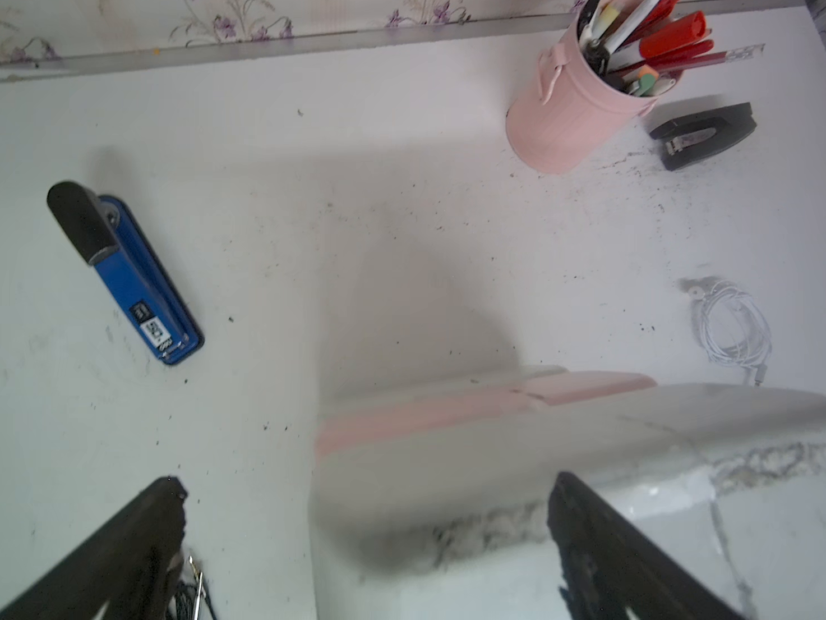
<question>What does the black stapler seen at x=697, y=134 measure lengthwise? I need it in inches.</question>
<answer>around 3.8 in</answer>
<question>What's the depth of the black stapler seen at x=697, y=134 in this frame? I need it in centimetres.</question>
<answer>around 40.0 cm</answer>
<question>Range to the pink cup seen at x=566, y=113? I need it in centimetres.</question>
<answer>around 32.1 cm</answer>
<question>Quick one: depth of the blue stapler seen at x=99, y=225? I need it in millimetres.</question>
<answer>around 285 mm</answer>
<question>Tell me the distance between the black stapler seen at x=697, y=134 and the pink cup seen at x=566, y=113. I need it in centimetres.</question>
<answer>around 19.8 cm</answer>
